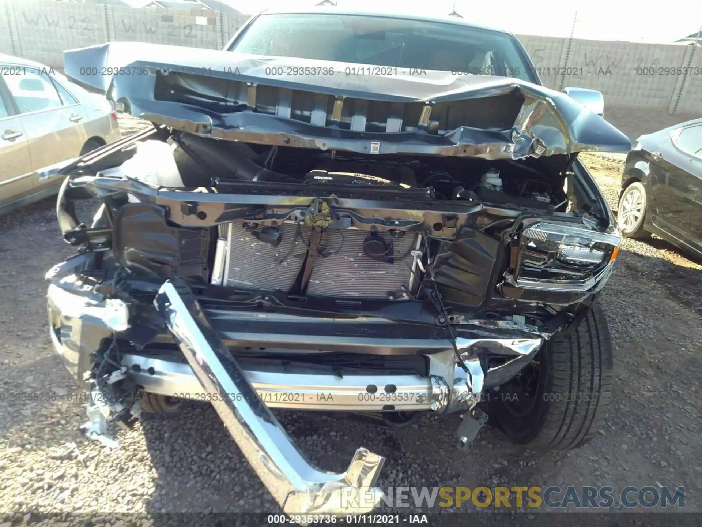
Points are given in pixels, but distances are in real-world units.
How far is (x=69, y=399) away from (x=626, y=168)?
19.2ft

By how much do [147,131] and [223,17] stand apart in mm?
14381

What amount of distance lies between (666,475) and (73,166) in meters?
3.09

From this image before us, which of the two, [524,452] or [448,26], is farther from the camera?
[448,26]

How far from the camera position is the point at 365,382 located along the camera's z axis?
1.76 m

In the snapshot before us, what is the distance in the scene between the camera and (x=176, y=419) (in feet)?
7.84

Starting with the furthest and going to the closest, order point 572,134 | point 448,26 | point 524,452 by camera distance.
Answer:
point 448,26 → point 524,452 → point 572,134

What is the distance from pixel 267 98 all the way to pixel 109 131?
4.16 m

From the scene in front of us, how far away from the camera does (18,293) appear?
10.9 ft

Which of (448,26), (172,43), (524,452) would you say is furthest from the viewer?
(172,43)

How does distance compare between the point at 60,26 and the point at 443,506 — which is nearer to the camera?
the point at 443,506

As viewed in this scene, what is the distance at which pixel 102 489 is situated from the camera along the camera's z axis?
198 centimetres

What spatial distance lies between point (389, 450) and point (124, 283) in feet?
4.80

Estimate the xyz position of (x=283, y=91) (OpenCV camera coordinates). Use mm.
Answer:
(-276, -698, 1896)

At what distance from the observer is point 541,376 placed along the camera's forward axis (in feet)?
7.44

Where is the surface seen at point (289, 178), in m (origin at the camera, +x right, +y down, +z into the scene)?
(-0.29, -0.40, 2.22)

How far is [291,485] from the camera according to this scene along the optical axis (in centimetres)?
142

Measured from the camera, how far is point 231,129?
71.4 inches

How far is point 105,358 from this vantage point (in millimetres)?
1729

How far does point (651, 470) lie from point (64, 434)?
2877mm

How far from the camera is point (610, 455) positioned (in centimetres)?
242

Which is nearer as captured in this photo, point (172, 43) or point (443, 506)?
point (443, 506)

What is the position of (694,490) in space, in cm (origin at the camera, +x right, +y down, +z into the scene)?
(166, 110, 225)
